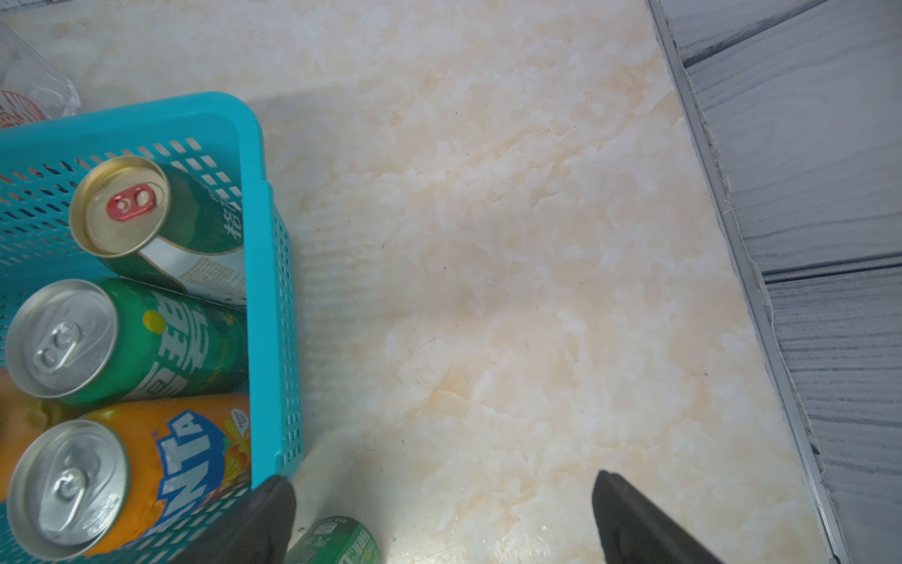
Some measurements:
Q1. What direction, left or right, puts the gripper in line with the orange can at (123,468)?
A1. Pretty sure it's left.

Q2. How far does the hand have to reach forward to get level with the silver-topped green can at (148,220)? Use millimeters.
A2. I'd say 99 mm.

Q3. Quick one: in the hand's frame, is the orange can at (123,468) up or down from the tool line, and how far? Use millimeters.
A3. Move the gripper 38 mm down.

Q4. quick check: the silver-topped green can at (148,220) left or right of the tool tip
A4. The silver-topped green can at (148,220)? left.

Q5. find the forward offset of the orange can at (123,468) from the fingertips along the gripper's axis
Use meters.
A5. 0.030 m in the pointing direction.

